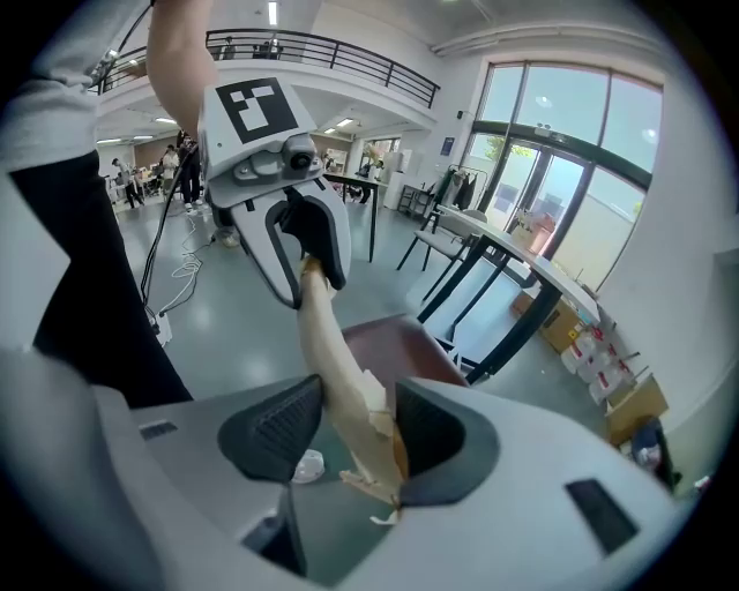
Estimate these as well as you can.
Quick one: the point at (x=450, y=312) or the point at (x=308, y=438), which is farther out from the camera?
Answer: point at (x=450, y=312)
depth of the point at (x=210, y=282)
[centimeters] Just the number.
Answer: 107.0
How far is the point at (x=204, y=331) from me, looking through this camera in centimeters? Just the number.
Answer: 78.9
Which sits in front relative to the camera, the point at (x=505, y=188) or the point at (x=427, y=209)?
Answer: point at (x=505, y=188)
For this image, determine the depth of the point at (x=243, y=152). [centimeters] Just the number.
Answer: 9.1
